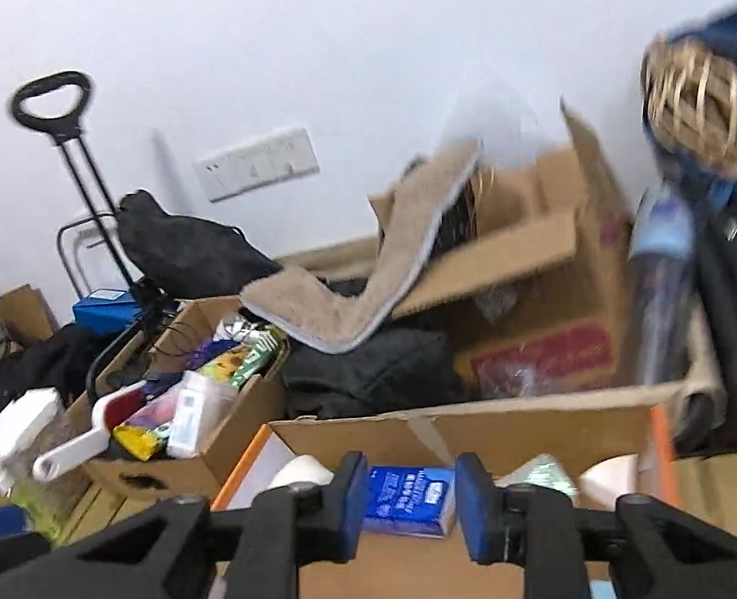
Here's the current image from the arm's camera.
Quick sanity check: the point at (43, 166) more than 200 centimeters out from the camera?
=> Nope
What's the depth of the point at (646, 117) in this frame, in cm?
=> Relative to the camera, the point at (646, 117) sits at a depth of 66.4 centimeters.
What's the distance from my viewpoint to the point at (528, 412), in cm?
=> From where the picture was taken, the point at (528, 412) is about 36.1 centimeters away.
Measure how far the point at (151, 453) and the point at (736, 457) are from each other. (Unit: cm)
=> The distance from the point at (151, 453) to the point at (736, 457) is 53.8 centimeters.
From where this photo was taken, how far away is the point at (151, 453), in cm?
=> The point at (151, 453) is at a depth of 48.5 centimeters.
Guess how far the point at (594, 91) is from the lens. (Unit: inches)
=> From where the picture was taken, the point at (594, 91) is about 28.9 inches away.
